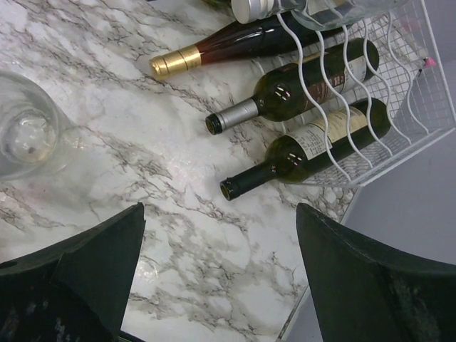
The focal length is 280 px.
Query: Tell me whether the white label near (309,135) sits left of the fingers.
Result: no
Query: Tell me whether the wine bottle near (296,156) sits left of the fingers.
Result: no
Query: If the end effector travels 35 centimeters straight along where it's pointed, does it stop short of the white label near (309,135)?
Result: no
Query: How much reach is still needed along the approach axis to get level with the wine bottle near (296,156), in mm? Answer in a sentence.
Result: The wine bottle near (296,156) lies ahead of the gripper tips, along the gripper axis, by 185 millimeters.
